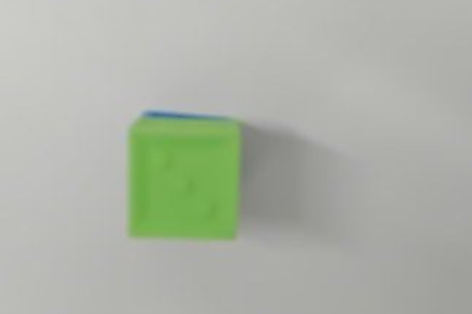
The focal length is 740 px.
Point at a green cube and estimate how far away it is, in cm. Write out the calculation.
Location: (183, 157)
Edges: (130, 175), (240, 178)
Span in pixels = sqrt((240 - 130)^2 + (178 - 175)^2) = 110 px
Real span: about 5.3 cm
Distance = focal length * real span / span in pixels = 740 * 5.3 / 110 = 35.7 cm
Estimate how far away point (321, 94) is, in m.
0.45
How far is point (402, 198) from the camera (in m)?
0.47
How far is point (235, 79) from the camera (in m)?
0.45
